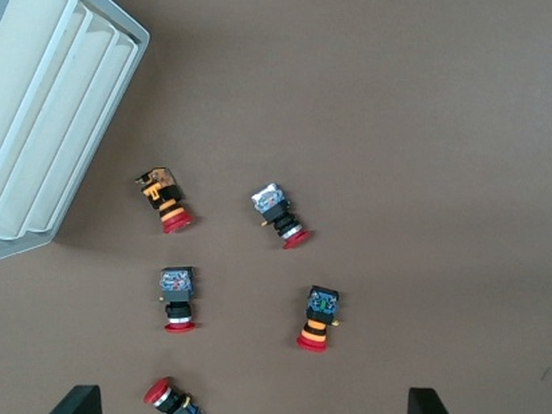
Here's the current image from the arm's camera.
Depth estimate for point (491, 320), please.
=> roughly 0.64 m
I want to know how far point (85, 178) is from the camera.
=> roughly 0.65 m
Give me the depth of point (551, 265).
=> roughly 0.64 m
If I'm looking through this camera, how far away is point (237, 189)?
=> roughly 0.64 m
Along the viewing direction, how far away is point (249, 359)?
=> roughly 0.66 m
